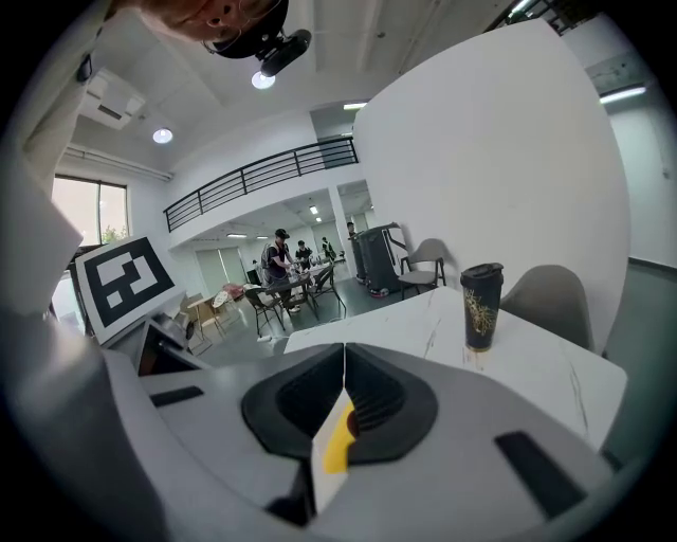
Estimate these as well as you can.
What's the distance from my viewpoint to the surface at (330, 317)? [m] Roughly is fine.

It's about 2.29 m away.

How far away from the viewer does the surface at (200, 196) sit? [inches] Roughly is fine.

Maybe 137 in.

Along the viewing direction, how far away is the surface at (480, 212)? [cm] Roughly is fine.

104 cm from the camera.

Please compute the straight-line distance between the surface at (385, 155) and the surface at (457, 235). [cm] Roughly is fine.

roughly 183 cm

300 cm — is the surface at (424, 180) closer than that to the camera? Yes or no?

yes

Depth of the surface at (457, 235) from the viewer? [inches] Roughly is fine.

It's roughly 55 in from the lens.

